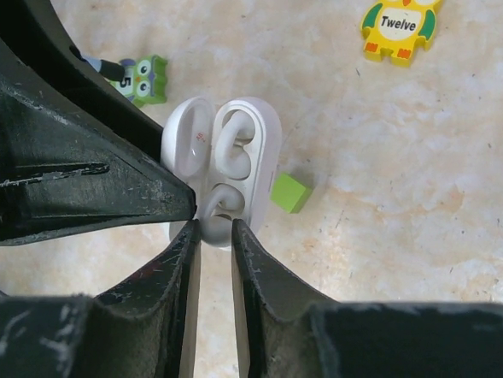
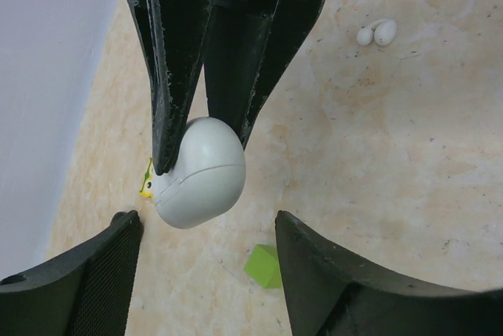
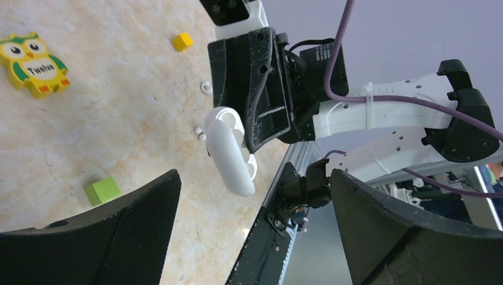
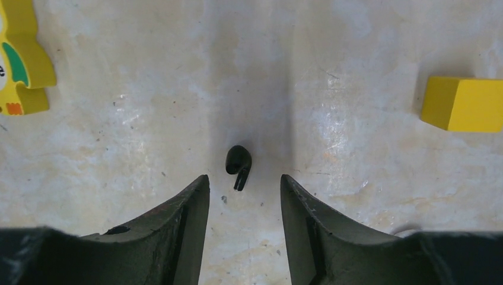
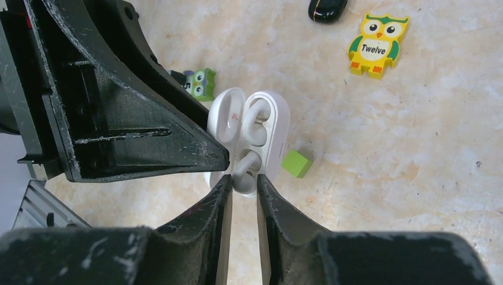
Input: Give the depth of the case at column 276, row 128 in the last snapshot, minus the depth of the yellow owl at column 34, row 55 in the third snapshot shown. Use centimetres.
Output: -14.7
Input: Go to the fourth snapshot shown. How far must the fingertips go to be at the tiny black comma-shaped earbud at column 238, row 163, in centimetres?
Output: 1.3
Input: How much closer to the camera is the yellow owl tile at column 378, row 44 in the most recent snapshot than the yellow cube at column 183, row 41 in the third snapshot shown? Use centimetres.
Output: 20.1
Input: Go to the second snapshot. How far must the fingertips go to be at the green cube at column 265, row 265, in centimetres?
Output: 11.9
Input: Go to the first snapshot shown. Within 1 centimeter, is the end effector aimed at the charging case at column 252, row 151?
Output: No.
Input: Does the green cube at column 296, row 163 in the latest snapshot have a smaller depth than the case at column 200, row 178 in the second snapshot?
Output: No.
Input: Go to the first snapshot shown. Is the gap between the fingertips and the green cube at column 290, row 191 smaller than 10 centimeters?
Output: No.
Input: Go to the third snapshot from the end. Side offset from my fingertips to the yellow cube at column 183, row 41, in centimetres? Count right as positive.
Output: -14.0
